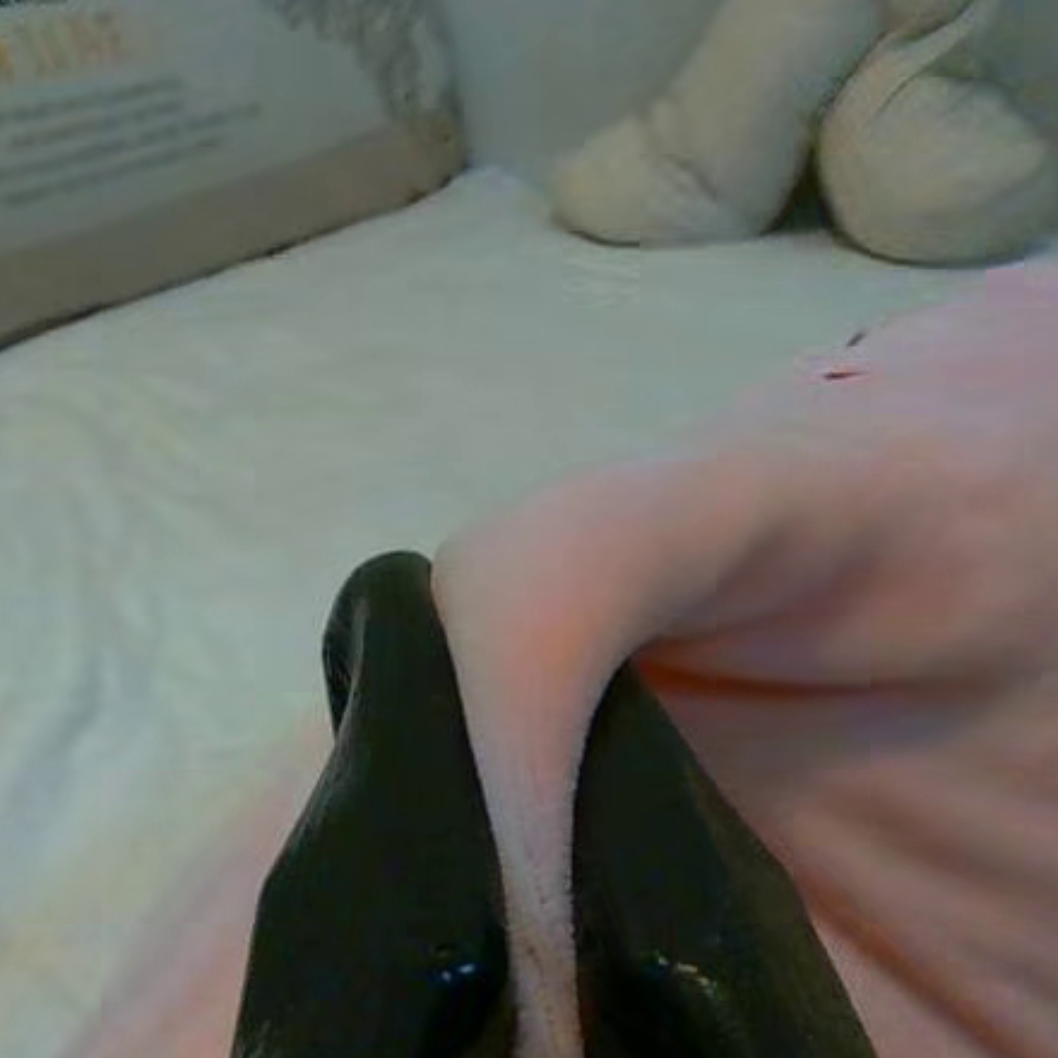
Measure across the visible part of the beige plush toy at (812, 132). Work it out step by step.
Physical size: about 38.9 cm
Edge pixels: (604, 132), (1035, 132)
Size in pixels = 1035 - 604 = 431 px
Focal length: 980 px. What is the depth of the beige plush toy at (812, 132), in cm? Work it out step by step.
Depth = focal length * physical size / size in pixels = 980 * 38.9 / 431 = 88.5 cm
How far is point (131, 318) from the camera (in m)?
0.89
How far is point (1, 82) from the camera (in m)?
0.82
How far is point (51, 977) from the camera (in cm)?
33.1
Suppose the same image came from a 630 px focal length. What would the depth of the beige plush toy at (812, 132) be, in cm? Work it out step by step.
Depth = focal length * physical size / size in pixels = 630 * 38.9 / 431 = 56.9 cm
